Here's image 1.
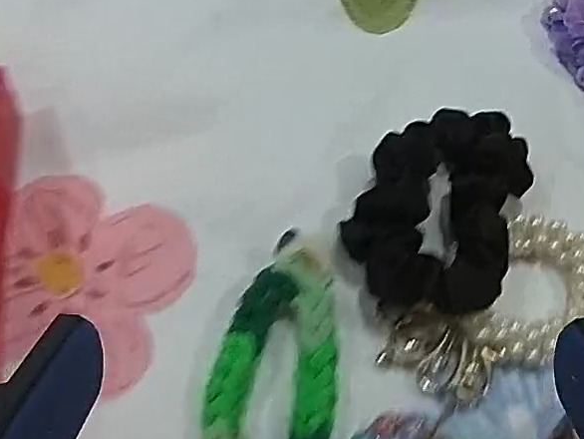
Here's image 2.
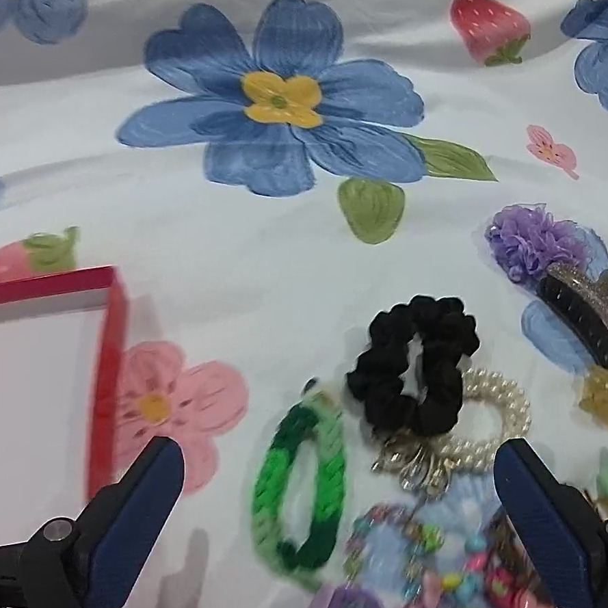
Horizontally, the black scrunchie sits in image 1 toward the right.
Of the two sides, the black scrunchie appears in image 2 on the right.
